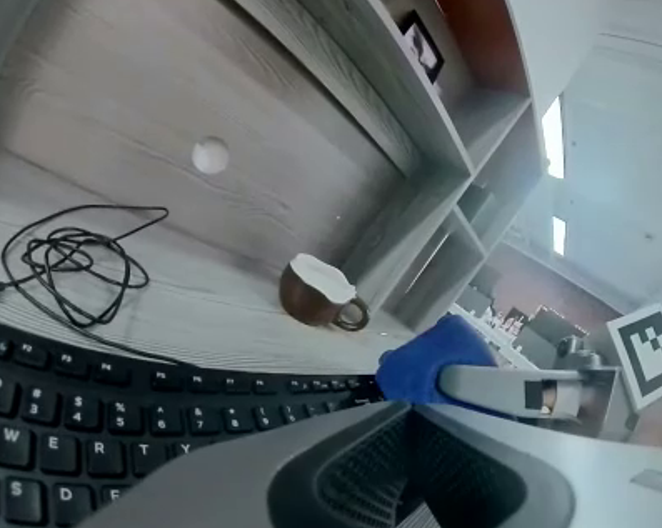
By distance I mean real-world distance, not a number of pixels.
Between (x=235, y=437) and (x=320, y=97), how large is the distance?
40.8 centimetres

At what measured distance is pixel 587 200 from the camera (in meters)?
2.06

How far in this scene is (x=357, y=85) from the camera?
0.34 metres

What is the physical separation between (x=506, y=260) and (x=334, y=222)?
5864mm

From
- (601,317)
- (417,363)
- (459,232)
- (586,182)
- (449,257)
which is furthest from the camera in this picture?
(601,317)

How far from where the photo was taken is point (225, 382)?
147mm

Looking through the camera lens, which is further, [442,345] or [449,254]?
[449,254]

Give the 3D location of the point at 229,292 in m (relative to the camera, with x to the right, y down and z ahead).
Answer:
(-0.120, 0.032, 0.302)

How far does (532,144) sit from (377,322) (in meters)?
0.55

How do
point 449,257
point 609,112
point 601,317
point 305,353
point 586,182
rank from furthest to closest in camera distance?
point 601,317
point 586,182
point 609,112
point 449,257
point 305,353

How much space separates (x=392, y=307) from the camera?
26.64 inches

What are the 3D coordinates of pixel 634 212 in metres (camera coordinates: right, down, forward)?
(3.266, -0.690, 1.464)

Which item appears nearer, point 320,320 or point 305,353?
point 305,353

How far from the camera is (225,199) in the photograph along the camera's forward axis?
37.4cm

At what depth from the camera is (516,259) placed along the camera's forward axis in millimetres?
4633

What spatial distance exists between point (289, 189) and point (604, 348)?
1.430 feet

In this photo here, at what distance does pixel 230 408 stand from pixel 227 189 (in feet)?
1.03

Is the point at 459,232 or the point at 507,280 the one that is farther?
the point at 507,280

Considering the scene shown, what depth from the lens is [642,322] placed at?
8.2 centimetres

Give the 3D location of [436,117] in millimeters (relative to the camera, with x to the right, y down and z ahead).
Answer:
(133, -208, 301)

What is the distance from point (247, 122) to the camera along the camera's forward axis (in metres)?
0.33

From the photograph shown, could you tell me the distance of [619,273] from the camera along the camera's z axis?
7.740 ft

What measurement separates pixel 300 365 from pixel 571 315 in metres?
5.72
